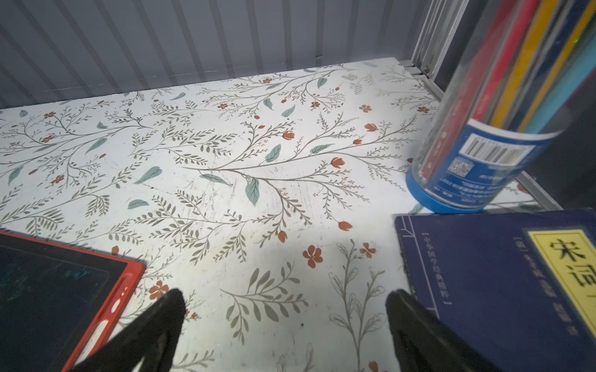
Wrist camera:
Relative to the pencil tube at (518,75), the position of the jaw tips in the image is lower.
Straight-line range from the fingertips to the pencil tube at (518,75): 0.163 meters.
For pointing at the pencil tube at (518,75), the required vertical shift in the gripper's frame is up.
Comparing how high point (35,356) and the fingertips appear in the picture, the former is lower.
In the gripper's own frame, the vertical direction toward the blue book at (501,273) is down.
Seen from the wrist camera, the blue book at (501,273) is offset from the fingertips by 0.145 meters right.
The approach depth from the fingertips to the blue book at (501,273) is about 0.040 meters.
